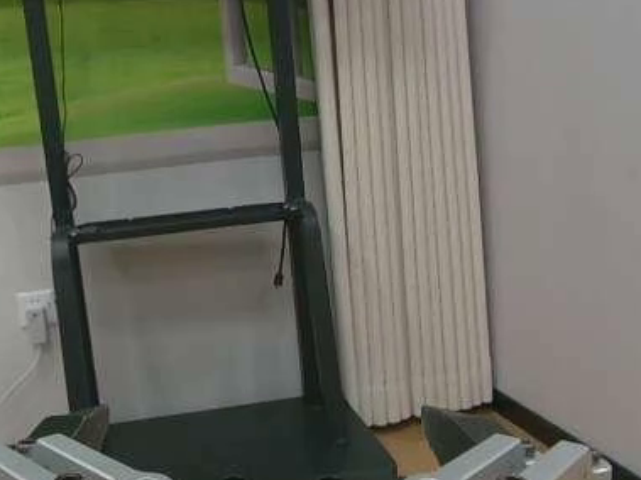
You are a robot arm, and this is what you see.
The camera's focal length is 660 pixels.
(1) Next, the distance between point 391,109 and point 219,306. Answer in m. No need to be exact.
Solution: That's roughly 0.6m.
(2) I'd like the distance from the camera to point 219,306. Answer in m. No need to be exact.
Solution: Roughly 1.6m from the viewpoint.
(3) Could you estimate how far point 631,254 is from the camera in m? No need to be exact.
Solution: Roughly 1.2m from the viewpoint.
(4) What's the 3D distance point 224,327 to point 425,391 in m? No need to be exact.
Solution: The distance is about 0.5m.
(5) What distance is there between point 631,254 and point 455,266 in m? No need to be exact.
Solution: About 0.5m.
(6) Give me the range from the camera to point 391,109. Answer in m. No need to be exact.
Solution: Roughly 1.6m.
(7) At what distance from the camera does point 425,391 appear in m? No need to be exact.
Solution: The camera is 1.6m from point 425,391.
